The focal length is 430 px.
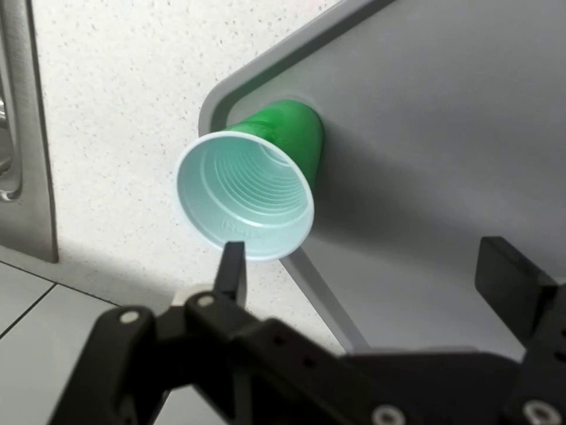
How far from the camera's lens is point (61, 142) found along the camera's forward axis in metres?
0.439

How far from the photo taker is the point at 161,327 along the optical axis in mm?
113

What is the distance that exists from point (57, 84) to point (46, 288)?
277 mm

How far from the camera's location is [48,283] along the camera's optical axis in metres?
0.558

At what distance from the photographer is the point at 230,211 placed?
0.299 meters

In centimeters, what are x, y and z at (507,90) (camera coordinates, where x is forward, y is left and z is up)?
(29.7, -15.4, 8.4)

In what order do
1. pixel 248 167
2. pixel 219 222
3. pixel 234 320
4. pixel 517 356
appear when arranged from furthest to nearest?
pixel 517 356 → pixel 248 167 → pixel 219 222 → pixel 234 320

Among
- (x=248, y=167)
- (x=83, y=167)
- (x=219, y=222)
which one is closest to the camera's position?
(x=219, y=222)

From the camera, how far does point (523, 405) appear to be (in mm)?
72

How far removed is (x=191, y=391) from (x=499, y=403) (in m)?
0.463

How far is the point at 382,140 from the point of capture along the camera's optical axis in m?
0.340

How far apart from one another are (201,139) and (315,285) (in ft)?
0.729

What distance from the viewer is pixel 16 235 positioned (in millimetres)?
532

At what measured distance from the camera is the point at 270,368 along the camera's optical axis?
0.278 feet

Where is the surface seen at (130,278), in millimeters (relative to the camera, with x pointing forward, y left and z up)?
(518, 183, -80)

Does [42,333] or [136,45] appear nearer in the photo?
[136,45]

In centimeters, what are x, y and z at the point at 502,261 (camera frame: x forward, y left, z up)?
(14.3, -7.2, -1.6)

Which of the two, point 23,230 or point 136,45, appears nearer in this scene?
point 136,45

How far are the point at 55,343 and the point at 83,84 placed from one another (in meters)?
0.295

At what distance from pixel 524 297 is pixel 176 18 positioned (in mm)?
316

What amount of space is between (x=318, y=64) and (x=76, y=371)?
28.5cm

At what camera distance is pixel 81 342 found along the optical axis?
50.2 cm

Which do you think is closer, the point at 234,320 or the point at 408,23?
the point at 234,320
